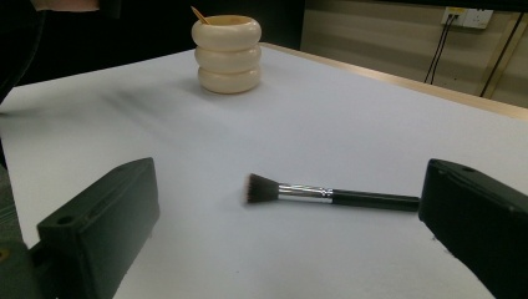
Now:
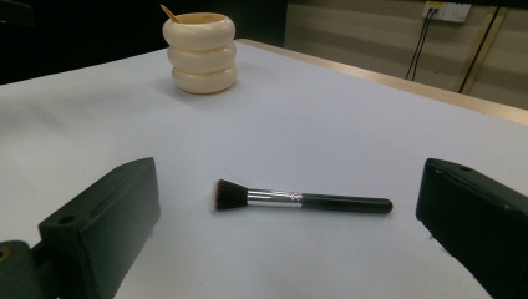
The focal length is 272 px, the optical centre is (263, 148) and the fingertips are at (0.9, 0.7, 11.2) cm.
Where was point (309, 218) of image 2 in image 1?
[338, 213]
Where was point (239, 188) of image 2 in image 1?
[271, 183]
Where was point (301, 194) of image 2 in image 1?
[332, 190]
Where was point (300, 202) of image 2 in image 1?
[331, 198]
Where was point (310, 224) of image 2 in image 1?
[339, 220]
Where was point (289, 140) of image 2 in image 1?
[315, 138]
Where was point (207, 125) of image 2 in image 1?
[233, 123]
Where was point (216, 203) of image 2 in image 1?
[247, 196]
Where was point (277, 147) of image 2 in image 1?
[303, 145]
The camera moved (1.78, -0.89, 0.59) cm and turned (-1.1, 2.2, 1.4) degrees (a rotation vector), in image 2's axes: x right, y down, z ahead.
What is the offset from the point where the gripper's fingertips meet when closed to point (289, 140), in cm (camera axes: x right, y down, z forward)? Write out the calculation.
In image 1: (315, 138)
Lens distortion: small
With the camera's turn undone = (315, 138) rotated by (1.1, -2.2, -1.4) degrees = (304, 132)
Parallax in x = 304 - 289 = 15 px
Pixels from centre = 304 - 263 = 41 px
Depth = (focal length * move right - pixels from centre * move ahead) / parallax = (272 * 1.78 - 41 * 0.59) / 15 = (484.16 - 24.19) / 15 = 459.97 / 15 = 30.7 cm
Right of the camera = (x - centre x) * depth / focal length = (289 - 263) * 30.7 / 272 = 2.9 cm
Down from the camera = (y - centre y) * depth / focal length = (140 - 148) * 30.7 / 272 = -0.9 cm
From the fingertips = (right, down, depth) - fingertips = (2.9, -0.9, 30.7) - (0.9, 0.7, 11.2) = (2.0, -1.6, 19.5) cm
Between the fingers? no
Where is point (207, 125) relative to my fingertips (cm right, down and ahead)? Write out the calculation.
In image 1: (233, 123)
Lens distortion: small
With the camera's turn undone = (233, 123) rotated by (1.1, -2.2, -1.4) degrees = (222, 118)
Parallax in x = 222 - 207 = 15 px
Pixels from centre = 222 - 263 = -41 px
Depth = (focal length * move right - pixels from centre * move ahead) / parallax = (272 * 1.78 - (-41) * 0.59) / 15 = (484.16 - (-24.19)) / 15 = 508.35 / 15 = 33.9 cm
Right of the camera = (x - centre x) * depth / focal length = (207 - 263) * 33.9 / 272 = -7.0 cm
Down from the camera = (y - centre y) * depth / focal length = (125 - 148) * 33.9 / 272 = -2.9 cm
From the fingertips = (right, down, depth) - fingertips = (-7.0, -2.9, 33.9) - (0.9, 0.7, 11.2) = (-7.9, -3.6, 22.7) cm
Between the fingers? no
